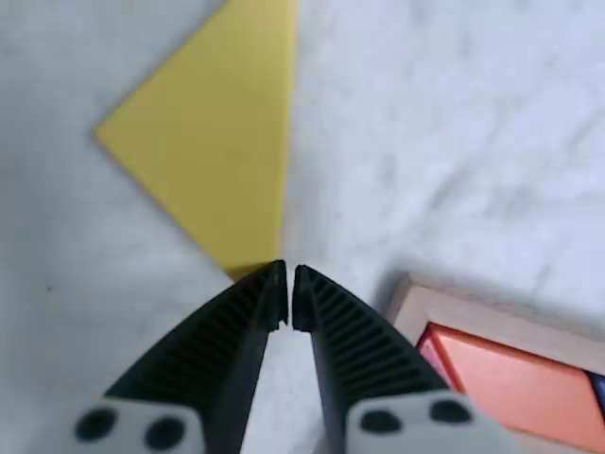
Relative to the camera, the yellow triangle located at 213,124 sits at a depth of 0.140m.
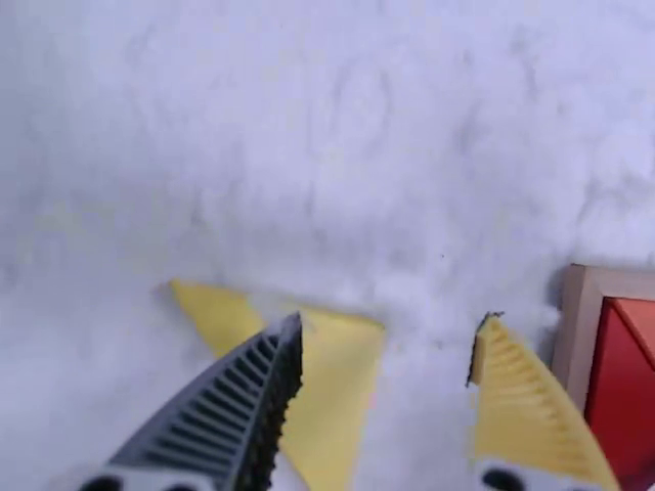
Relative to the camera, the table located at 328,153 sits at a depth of 0.145m.
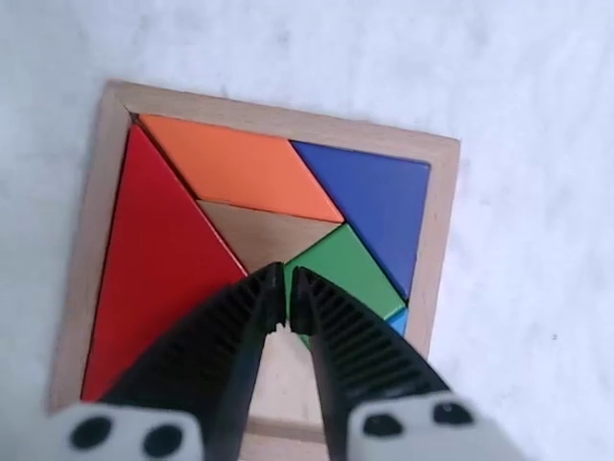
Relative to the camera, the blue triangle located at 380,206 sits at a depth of 0.144m.
